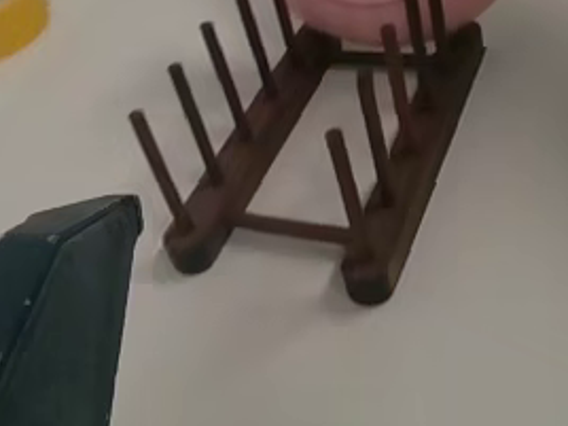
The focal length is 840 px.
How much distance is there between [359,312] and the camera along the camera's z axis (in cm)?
38.1

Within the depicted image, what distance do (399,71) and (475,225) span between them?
0.09 meters

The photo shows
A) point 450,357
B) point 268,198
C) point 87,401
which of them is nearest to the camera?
point 87,401

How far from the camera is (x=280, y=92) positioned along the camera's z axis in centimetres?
48.9

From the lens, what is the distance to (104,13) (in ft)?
2.08

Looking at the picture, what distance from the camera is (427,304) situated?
1.234ft

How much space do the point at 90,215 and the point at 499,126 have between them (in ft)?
1.25

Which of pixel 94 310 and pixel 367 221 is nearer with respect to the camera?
pixel 94 310

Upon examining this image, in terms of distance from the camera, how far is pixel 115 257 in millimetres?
95

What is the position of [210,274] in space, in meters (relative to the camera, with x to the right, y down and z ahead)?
(-0.036, 0.030, 0.419)

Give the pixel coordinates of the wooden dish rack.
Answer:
(312,138)

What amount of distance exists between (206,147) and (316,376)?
130 mm

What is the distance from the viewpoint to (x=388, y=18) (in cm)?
46.9

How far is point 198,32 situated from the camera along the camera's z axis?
1.916ft

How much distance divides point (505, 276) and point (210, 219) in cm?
14.4

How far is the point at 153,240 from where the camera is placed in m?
0.44

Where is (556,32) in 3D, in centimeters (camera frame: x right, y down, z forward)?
(16.3, -10.8, 48.8)

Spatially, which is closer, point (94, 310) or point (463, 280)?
point (94, 310)
